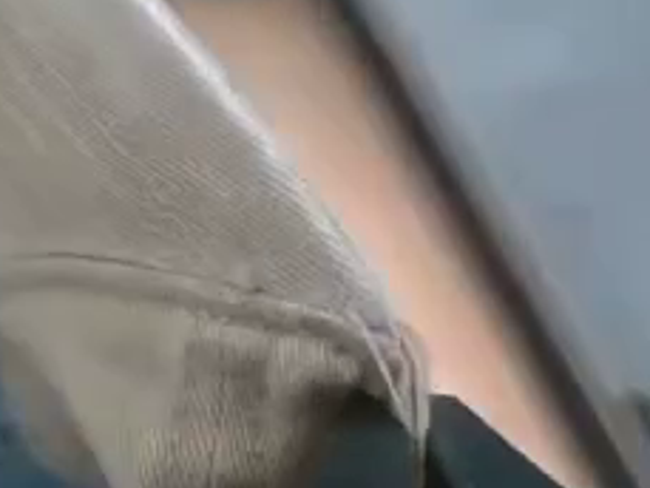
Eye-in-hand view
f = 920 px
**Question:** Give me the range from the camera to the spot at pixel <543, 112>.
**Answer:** The spot at pixel <543, 112> sits 1900 millimetres from the camera.

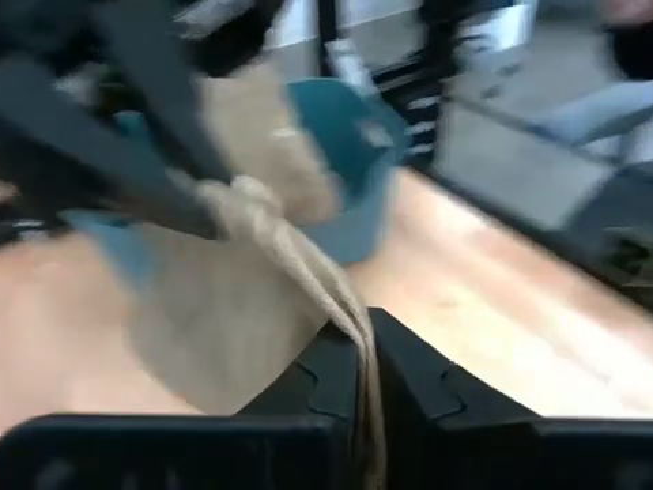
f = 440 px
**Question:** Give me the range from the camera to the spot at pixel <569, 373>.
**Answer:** The spot at pixel <569, 373> sits 333 millimetres from the camera.

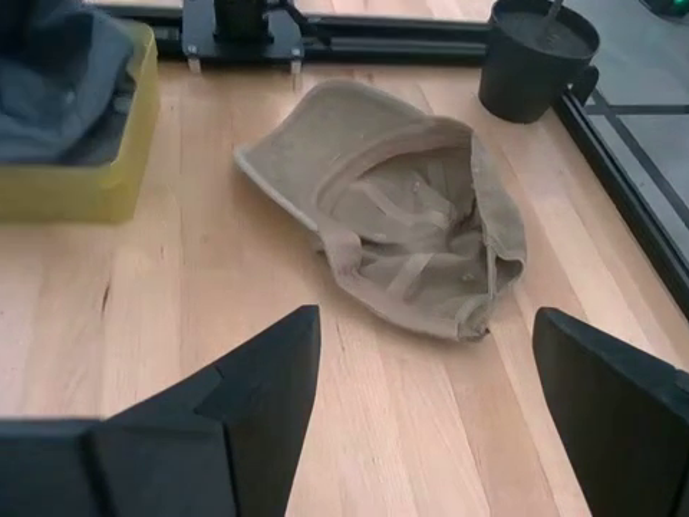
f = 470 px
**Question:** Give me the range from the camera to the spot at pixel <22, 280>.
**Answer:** The spot at pixel <22, 280> sits 360 millimetres from the camera.

